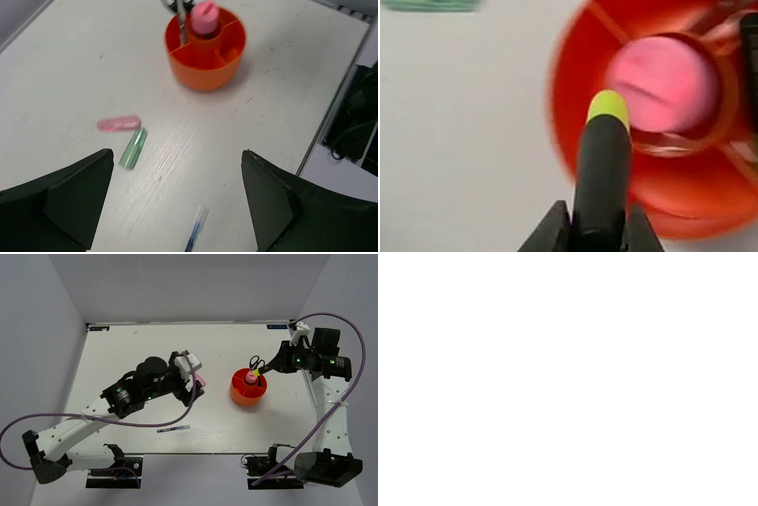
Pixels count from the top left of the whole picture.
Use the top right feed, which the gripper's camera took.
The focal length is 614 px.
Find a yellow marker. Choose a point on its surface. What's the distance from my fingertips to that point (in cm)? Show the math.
Where the fingertips would meet: pixel (599, 215), depth ~ 14.9 cm
Yellow marker: pixel (602, 154), depth ~ 16.9 cm
Ahead = object depth - fingertip depth = 16.9 - 14.9 = 2.0 cm
Right of the fingertips ~ 0.0 cm
Down from the fingertips ~ -1.5 cm
Distance = sqrt(ahead**2 + right**2 + down**2) = sqrt(2.0**2 + 0.0**2 + (-1.5)**2) = 2.5 cm
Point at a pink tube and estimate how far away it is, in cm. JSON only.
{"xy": [661, 83], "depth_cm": 25.9}
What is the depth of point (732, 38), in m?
0.32
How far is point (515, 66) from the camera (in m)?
0.45
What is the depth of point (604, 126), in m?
0.19
